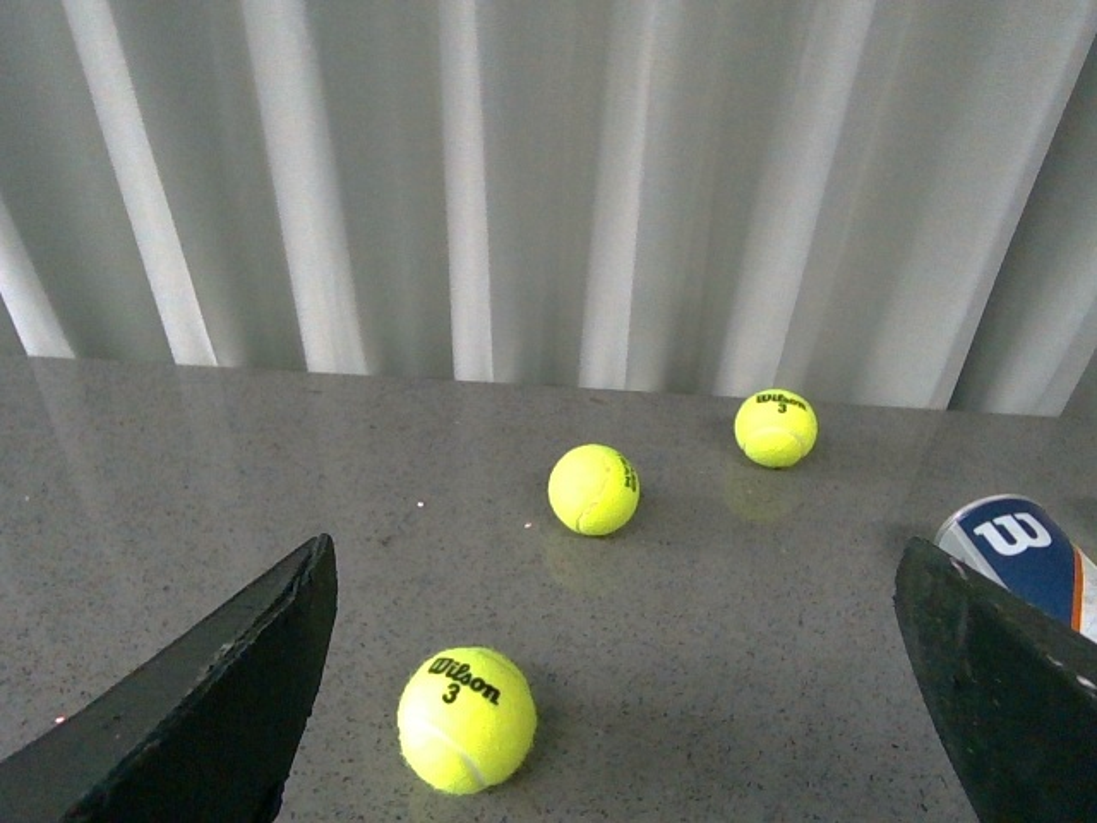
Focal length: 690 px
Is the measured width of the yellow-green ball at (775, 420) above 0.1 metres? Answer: nope
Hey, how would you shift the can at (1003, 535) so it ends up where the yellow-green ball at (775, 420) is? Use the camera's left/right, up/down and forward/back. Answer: left 0.057 metres, up 0.063 metres, forward 0.204 metres
